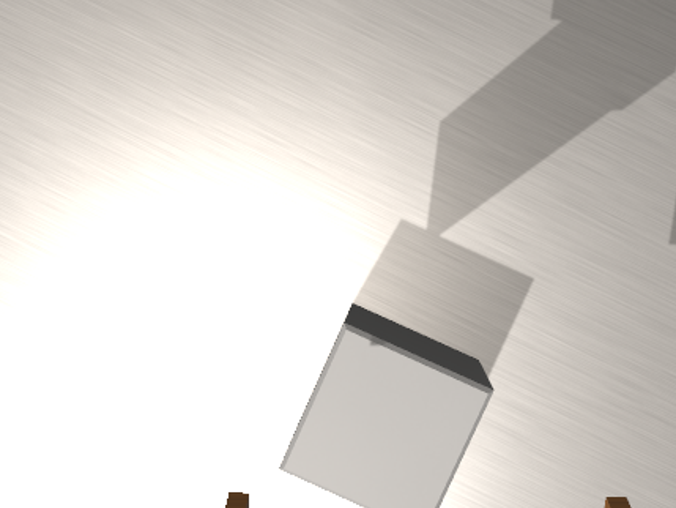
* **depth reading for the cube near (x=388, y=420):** 184 millimetres.
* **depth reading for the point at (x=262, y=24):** 216 millimetres.
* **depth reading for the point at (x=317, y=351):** 221 millimetres.
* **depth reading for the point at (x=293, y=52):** 216 millimetres.
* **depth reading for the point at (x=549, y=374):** 217 millimetres.
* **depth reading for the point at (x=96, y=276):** 224 millimetres.
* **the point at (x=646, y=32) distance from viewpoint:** 209 millimetres.
